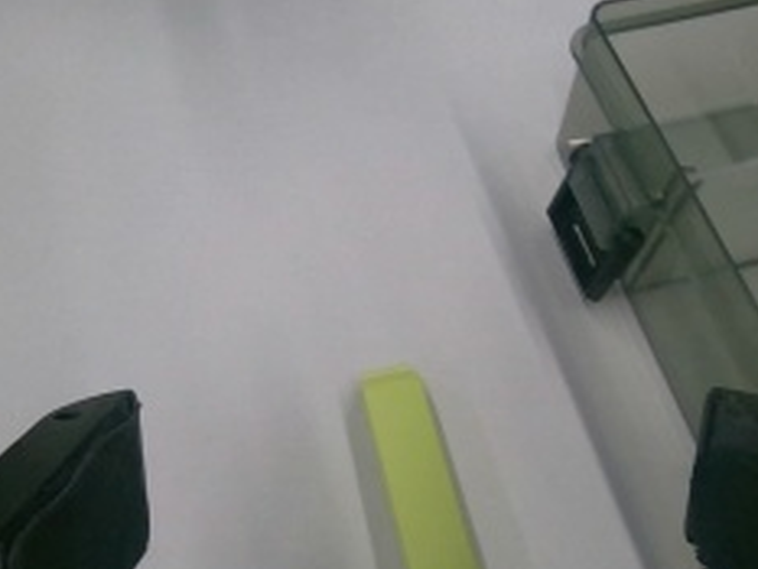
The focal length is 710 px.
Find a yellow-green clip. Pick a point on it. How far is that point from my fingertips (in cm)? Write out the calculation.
Where the fingertips would meet: at (409, 424), depth ~ 11.2 cm
Yellow-green clip: at (437, 554), depth ~ 13.9 cm
Ahead = object depth - fingertip depth = 13.9 - 11.2 = 2.7 cm
Right of the fingertips ~ 0.8 cm
Down from the fingertips ~ 2.7 cm
Straight-line distance = sqrt(ahead**2 + right**2 + down**2) = sqrt(2.7**2 + 0.8**2 + 2.7**2) = 3.9 cm
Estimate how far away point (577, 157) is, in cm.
15.5
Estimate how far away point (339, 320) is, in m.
0.171
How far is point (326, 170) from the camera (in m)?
0.190
